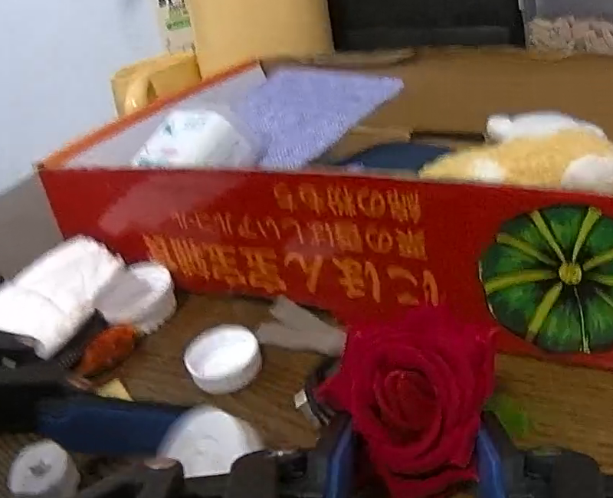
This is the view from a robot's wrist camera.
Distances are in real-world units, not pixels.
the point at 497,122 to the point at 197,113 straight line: 16.5 centimetres
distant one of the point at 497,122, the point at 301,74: the point at 301,74
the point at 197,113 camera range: 31.4 centimetres
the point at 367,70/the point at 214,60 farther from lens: the point at 214,60
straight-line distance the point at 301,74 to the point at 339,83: 3.7 centimetres
